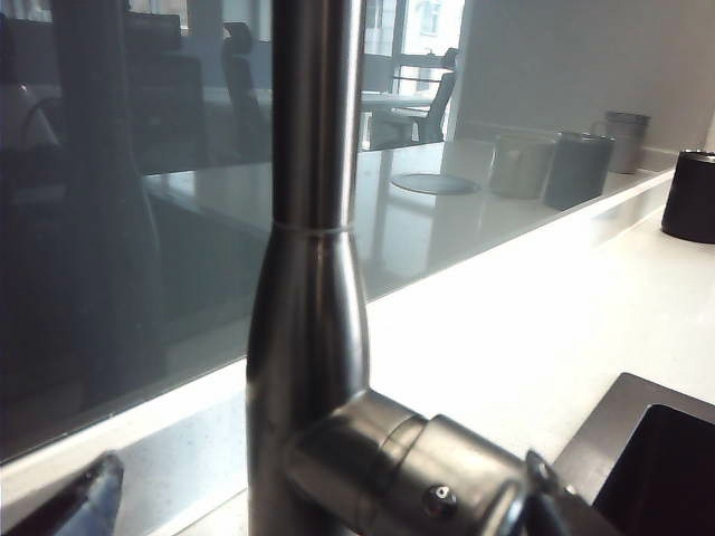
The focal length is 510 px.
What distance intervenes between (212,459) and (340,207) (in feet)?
0.473

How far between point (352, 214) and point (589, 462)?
0.202 meters

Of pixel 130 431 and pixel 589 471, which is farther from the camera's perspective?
pixel 589 471

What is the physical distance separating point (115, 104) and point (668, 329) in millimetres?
446

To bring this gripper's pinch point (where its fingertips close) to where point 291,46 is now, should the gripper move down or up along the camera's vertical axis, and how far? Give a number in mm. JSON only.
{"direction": "up", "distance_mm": 92}

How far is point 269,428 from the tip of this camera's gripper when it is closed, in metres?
0.067

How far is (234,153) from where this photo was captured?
0.715ft

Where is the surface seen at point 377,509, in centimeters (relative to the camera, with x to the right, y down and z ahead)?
(0.3, 6.2, 13.2)

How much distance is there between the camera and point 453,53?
0.311 meters

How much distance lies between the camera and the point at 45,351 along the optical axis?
0.183 m

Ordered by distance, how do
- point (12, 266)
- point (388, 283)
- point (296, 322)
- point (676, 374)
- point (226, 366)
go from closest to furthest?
1. point (296, 322)
2. point (12, 266)
3. point (226, 366)
4. point (388, 283)
5. point (676, 374)

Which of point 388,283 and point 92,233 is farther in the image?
point 388,283

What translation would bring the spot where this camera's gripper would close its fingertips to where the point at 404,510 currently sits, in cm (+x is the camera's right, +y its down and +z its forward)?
(1.9, 2.2, 3.2)

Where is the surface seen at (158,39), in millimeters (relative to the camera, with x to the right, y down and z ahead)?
(-74, -82, 181)

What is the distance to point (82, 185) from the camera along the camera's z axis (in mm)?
176

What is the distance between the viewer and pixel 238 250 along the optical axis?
9.23 inches

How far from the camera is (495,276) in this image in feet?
1.362

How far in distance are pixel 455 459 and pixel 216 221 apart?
0.144 m

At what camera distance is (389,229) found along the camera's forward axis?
12.44 inches

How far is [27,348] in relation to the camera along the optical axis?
0.584ft

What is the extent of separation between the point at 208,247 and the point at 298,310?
0.309ft

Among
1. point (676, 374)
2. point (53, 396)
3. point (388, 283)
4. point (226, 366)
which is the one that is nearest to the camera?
point (53, 396)

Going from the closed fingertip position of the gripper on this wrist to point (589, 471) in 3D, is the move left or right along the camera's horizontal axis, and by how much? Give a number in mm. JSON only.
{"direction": "right", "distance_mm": 121}

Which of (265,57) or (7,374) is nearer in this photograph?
(7,374)

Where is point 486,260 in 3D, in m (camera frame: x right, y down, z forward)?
(0.096, -0.007, 0.409)

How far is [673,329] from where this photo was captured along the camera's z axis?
1.434 feet

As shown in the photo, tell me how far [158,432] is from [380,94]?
19.6cm
